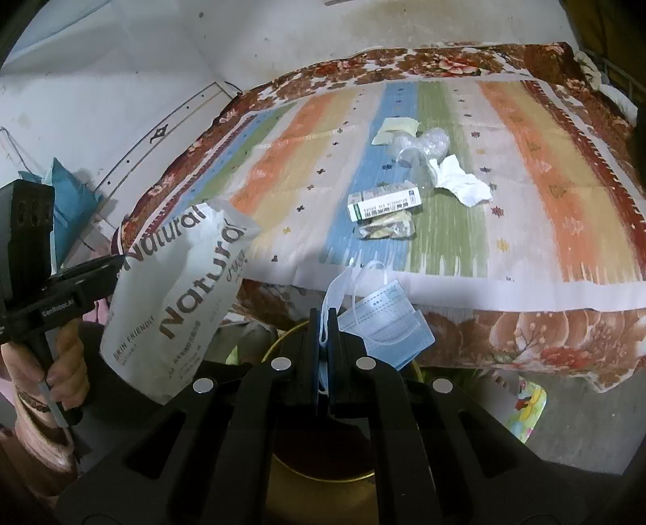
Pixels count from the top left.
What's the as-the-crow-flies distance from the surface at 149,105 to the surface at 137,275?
145.3 cm.
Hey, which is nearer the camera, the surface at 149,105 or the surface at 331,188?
The surface at 331,188.
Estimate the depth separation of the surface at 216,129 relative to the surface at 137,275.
100.0 cm.
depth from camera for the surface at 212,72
120.6 cm.
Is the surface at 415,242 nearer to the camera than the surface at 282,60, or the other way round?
The surface at 415,242.
